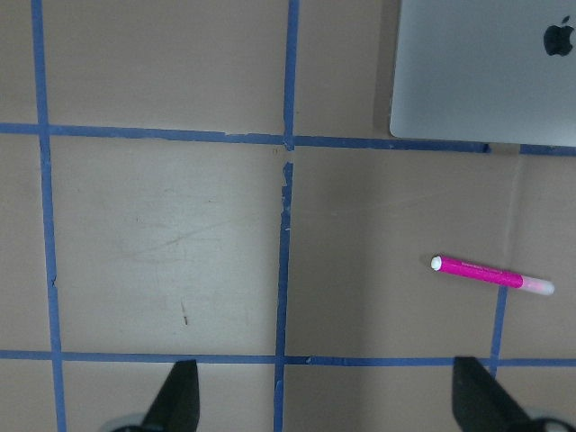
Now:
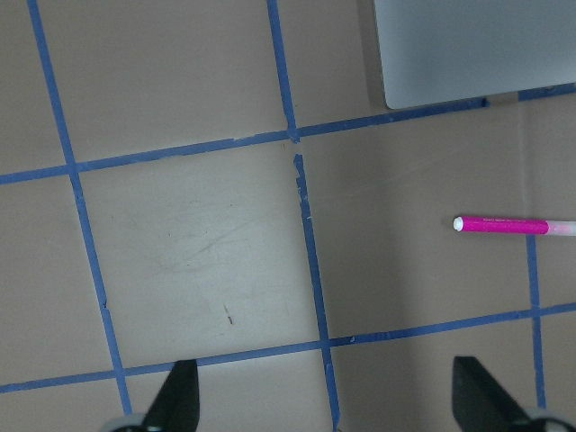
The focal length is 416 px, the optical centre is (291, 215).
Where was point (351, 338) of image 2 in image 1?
[307, 359]
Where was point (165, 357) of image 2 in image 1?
[109, 347]
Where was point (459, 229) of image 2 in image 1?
[436, 268]
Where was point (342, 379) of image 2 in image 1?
[290, 398]
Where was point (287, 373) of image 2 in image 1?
[235, 383]
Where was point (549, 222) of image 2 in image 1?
[524, 278]
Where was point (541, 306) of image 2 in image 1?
[500, 357]
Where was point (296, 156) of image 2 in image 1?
[287, 163]
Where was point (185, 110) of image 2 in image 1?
[179, 92]
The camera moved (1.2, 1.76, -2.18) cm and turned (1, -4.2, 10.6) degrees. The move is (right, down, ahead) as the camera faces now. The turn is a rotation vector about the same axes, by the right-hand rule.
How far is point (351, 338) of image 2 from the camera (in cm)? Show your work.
Match in image 1: (307, 359)
Lens distortion: small
With the camera's turn undone = (307, 359) rotated by (-1, 4.2, -10.6) degrees = (365, 360)
Disparity in y = 360 − 338 = 22 px
Pixels from centre = 360 − 215 = 145 px
Depth = (focal length × move down − pixels from centre × move ahead) / disparity = (416 × 1.76 − 145 × (-2.18)) / 22 = (732.16 − (-316.1)) / 22 = 1048.26 / 22 = 47.6 cm
